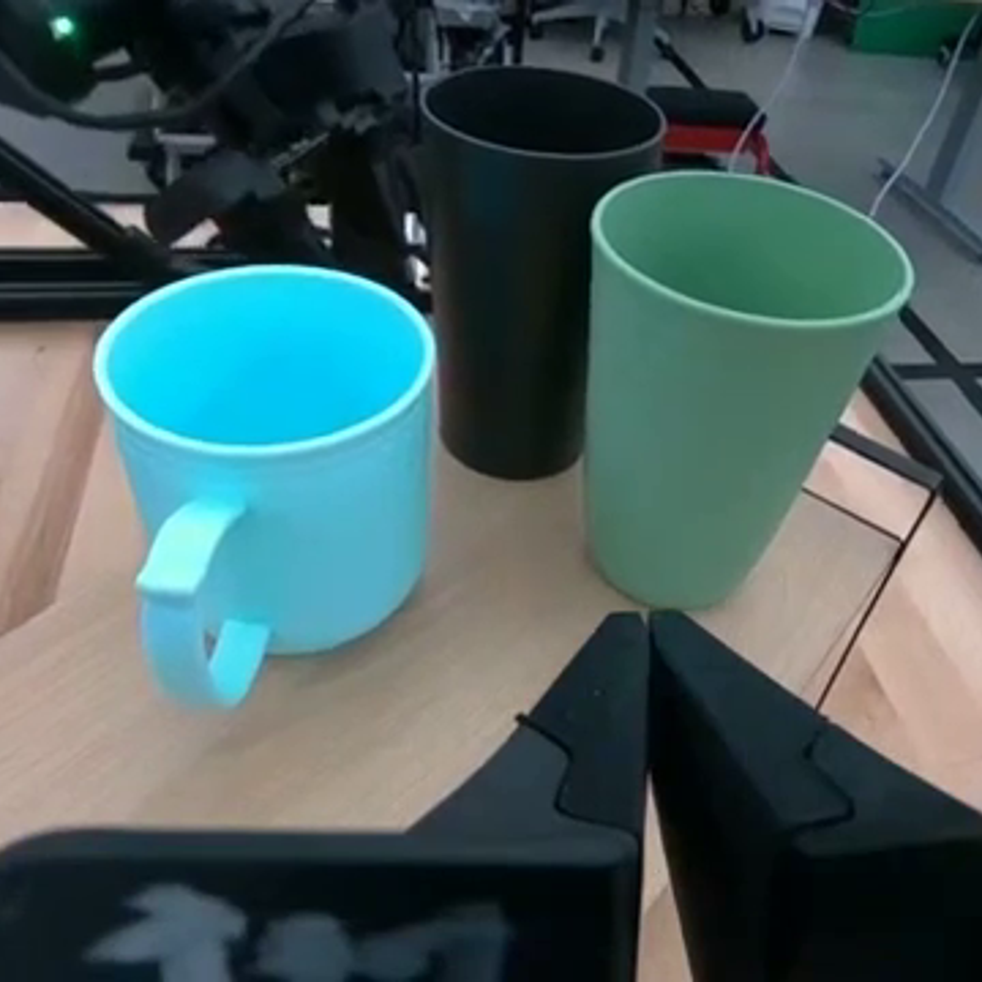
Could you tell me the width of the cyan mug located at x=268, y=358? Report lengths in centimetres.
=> Approximately 7.3 cm.
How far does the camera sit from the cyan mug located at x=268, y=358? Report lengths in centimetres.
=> Close to 27.3 cm.
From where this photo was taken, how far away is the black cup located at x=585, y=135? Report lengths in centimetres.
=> 30.1 cm, roughly.
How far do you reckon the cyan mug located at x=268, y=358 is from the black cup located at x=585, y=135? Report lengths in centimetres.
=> Just about 13.1 cm.
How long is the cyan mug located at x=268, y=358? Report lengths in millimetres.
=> It measures roughly 112 mm.
